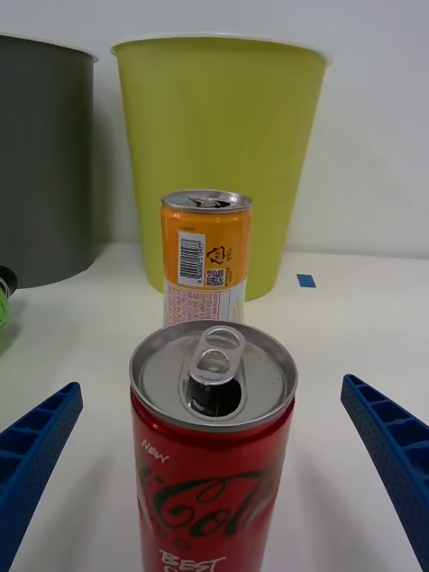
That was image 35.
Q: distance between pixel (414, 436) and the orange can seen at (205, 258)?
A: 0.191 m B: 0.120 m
B: 0.120 m

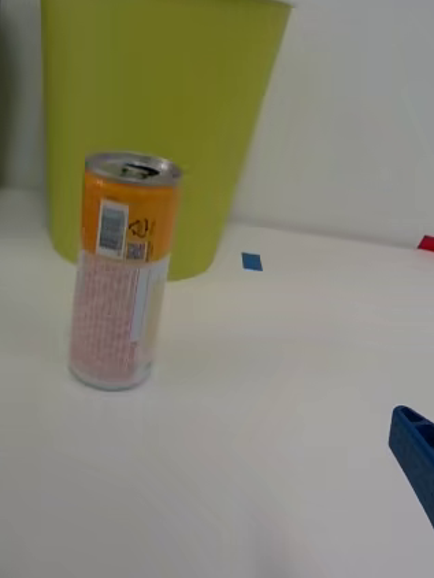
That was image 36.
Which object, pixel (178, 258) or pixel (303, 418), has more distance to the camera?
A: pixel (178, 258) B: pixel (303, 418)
A: pixel (178, 258)

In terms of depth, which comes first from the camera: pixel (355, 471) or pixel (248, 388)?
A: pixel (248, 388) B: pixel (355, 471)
B: pixel (355, 471)

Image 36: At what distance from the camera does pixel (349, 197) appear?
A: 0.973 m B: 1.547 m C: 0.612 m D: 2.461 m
C: 0.612 m

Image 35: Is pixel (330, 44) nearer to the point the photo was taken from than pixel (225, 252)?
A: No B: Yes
A: No

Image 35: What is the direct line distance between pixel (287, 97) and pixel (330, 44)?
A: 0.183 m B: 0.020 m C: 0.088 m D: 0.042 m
A: 0.183 m

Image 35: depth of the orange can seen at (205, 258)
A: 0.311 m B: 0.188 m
B: 0.188 m

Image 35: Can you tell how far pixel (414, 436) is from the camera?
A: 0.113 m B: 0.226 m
A: 0.113 m

